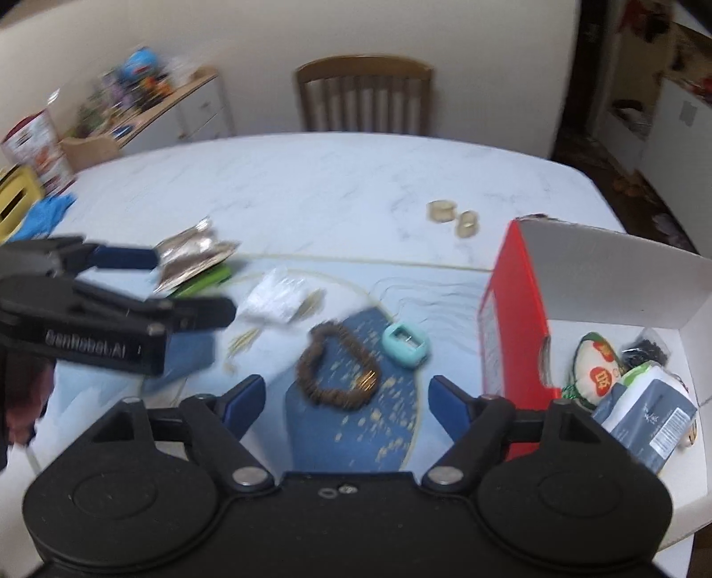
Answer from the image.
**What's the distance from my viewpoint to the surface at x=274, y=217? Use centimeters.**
Around 38 centimeters

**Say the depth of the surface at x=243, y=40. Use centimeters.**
Around 85 centimeters

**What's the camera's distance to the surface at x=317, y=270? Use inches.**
Around 13 inches

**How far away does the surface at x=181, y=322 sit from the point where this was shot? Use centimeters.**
Around 14 centimeters

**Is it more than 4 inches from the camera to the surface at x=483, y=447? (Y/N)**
N

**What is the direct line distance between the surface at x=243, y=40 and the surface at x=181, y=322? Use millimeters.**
Around 1215 millimeters

